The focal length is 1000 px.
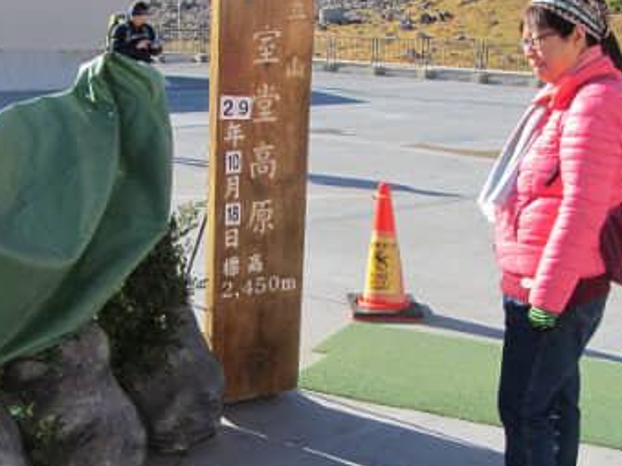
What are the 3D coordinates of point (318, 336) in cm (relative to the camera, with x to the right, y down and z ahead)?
(5, 65, 622)

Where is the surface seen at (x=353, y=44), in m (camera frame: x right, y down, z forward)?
(1.81, -8.08, 43.24)

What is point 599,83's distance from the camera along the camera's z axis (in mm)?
3169

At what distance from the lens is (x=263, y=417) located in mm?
4867

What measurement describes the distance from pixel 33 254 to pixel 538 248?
1643 millimetres

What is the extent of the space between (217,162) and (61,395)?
1.52 meters

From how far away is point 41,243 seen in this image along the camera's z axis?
10.6ft

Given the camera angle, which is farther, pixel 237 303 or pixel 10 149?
pixel 237 303

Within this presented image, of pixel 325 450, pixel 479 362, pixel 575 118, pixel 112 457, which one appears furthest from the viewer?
pixel 479 362

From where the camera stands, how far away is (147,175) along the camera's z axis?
12.2 feet

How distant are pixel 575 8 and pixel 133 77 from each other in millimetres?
1604

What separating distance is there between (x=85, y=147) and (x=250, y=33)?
143 cm

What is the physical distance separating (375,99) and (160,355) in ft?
65.3

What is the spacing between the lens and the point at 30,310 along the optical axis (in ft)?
10.6

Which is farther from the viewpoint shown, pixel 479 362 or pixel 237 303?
pixel 479 362

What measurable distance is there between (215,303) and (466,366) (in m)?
1.69

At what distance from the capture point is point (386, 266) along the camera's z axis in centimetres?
663

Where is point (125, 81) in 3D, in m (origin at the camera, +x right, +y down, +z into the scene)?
(-0.69, -0.56, 3.74)

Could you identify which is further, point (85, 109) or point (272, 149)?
point (272, 149)

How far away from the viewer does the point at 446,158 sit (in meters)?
14.1

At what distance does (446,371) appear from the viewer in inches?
223

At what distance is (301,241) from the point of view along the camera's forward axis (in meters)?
5.13

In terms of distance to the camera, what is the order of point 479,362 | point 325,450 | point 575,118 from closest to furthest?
point 575,118, point 325,450, point 479,362
